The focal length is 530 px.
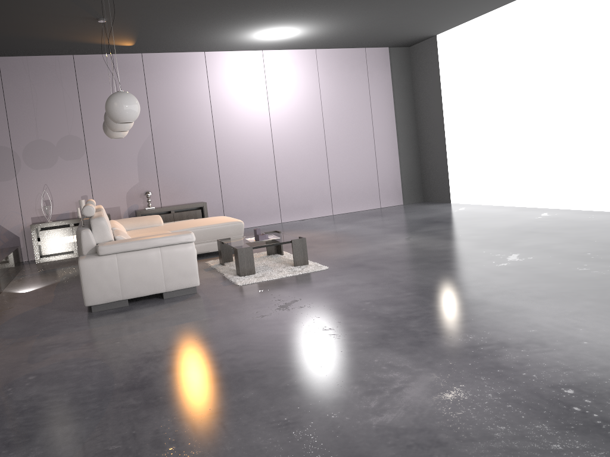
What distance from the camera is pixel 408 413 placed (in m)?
2.08

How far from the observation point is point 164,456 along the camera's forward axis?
1.96m

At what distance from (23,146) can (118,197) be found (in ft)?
5.01

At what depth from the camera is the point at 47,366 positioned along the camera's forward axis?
3.08 meters

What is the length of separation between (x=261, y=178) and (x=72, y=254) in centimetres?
322

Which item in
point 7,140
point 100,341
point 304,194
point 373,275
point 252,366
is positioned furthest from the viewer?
point 304,194

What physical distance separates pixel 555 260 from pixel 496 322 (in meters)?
1.67

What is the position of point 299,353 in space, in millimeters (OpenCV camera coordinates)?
(-31, 820, 2857)

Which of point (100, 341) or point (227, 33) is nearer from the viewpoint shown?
point (100, 341)

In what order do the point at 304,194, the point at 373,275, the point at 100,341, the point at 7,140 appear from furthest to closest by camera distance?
the point at 304,194 > the point at 7,140 > the point at 373,275 > the point at 100,341

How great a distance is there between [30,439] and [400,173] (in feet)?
28.2

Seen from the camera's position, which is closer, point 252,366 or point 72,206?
point 252,366

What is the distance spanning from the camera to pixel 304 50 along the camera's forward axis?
30.6 feet

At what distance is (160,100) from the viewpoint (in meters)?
8.45

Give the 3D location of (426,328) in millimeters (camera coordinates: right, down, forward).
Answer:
(701, 728, 3037)

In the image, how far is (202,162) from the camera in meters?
8.73

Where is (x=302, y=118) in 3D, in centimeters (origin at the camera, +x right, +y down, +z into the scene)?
(-5, -149, 936)

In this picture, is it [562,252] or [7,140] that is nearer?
[562,252]

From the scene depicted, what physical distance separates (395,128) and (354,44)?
5.85 ft

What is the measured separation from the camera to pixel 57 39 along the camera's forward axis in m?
7.05

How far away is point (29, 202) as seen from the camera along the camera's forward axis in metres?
7.82

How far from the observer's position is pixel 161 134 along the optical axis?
8.48 m

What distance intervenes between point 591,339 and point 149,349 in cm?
244
